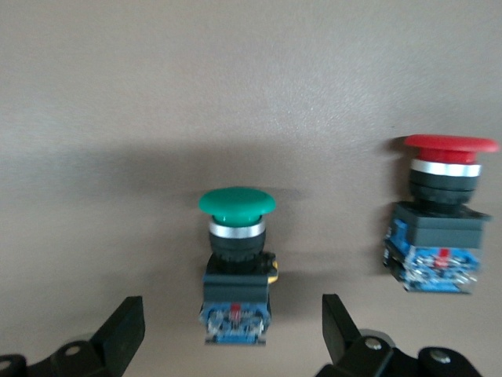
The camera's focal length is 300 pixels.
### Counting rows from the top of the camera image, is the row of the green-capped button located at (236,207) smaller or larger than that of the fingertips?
smaller

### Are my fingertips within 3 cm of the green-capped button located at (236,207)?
no

